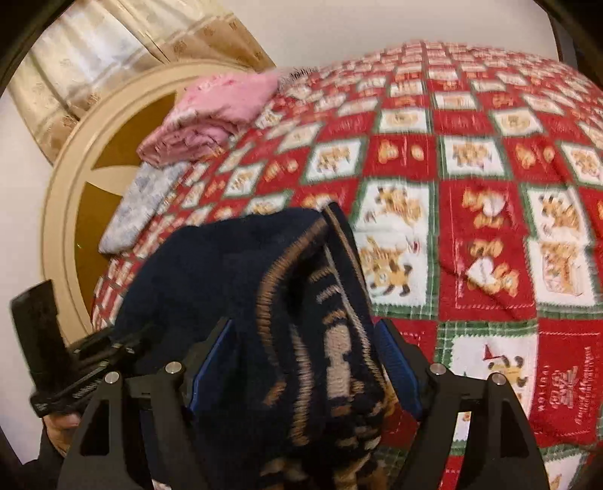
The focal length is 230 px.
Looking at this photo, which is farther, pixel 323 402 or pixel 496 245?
pixel 496 245

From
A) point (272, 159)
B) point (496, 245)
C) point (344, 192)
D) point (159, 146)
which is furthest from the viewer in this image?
point (159, 146)

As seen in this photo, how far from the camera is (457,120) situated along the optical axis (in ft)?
0.739

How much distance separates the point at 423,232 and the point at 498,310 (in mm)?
87

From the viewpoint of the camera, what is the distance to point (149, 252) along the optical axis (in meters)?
0.452

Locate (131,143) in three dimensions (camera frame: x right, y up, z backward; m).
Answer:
(-0.730, 0.491, -0.683)

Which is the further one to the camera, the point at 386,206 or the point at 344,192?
the point at 344,192

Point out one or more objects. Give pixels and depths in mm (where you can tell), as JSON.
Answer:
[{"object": "round cream headboard", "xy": [72, 196]}, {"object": "bedspread", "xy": [471, 189], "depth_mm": 166}]

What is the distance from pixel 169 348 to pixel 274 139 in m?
0.435

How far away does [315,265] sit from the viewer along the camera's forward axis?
0.483 ft

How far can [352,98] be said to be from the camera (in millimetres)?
402

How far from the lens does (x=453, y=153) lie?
0.649 ft

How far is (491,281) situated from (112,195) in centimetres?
108.8

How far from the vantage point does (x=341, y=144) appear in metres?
0.298

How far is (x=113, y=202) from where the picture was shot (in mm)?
677

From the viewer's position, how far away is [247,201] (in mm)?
341

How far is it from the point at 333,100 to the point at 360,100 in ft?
0.304

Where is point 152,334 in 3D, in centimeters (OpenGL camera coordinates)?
(-11.9, -5.9, -14.7)
